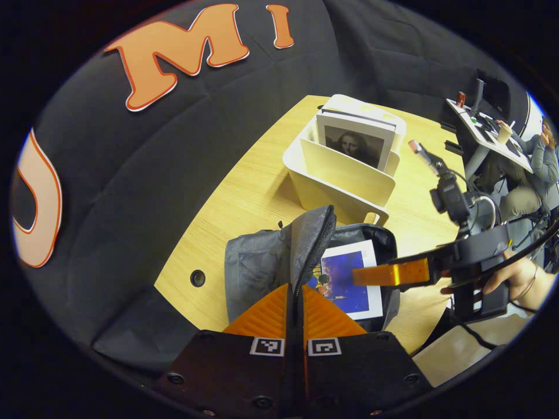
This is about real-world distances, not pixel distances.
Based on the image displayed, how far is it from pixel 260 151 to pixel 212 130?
0.24m

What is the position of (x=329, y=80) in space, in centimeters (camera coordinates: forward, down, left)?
(70.5, -75.5, -24.2)

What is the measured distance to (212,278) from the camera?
1.490 ft

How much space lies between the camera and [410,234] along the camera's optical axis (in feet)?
1.27

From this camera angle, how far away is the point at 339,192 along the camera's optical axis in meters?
0.34

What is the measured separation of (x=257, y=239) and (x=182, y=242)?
0.28m

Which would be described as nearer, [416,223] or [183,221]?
[416,223]

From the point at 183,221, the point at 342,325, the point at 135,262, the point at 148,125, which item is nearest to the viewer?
the point at 342,325

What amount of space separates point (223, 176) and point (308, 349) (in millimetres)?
624

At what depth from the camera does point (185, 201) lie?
1.625 feet

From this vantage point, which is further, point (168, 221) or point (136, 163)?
point (168, 221)

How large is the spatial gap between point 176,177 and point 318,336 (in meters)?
0.48

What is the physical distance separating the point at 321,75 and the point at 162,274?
1.16 metres

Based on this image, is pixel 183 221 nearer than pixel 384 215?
No

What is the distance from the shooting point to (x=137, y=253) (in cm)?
38.3

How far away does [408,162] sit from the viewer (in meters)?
0.50

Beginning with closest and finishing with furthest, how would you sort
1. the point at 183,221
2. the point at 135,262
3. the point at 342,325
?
1. the point at 342,325
2. the point at 135,262
3. the point at 183,221

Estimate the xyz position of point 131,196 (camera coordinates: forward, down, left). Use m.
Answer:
(0.318, -0.035, 0.330)

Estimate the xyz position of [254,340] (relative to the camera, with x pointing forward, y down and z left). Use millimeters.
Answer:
(64, 67, 12)

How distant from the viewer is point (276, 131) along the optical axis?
693 millimetres

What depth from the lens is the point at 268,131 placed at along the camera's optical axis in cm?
70.3

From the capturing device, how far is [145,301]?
43.9 centimetres

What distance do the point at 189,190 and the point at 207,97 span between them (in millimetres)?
293
